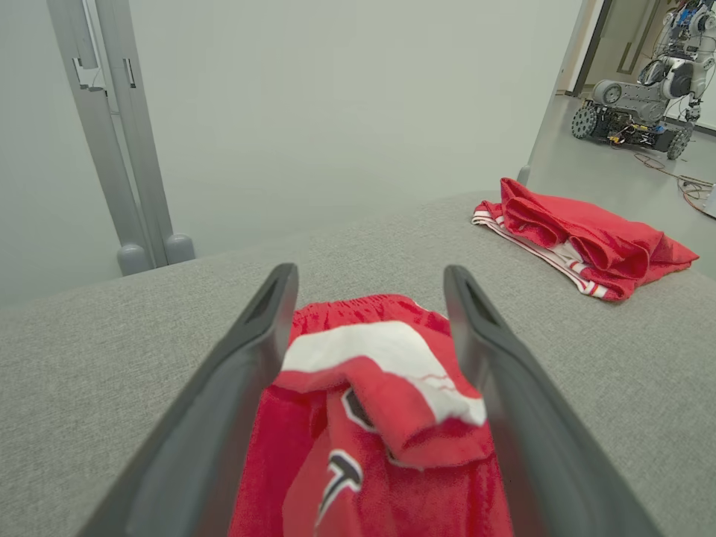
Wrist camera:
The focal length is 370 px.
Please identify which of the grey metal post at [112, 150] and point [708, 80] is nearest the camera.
Should be the grey metal post at [112, 150].

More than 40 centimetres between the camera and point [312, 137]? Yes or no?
Yes.

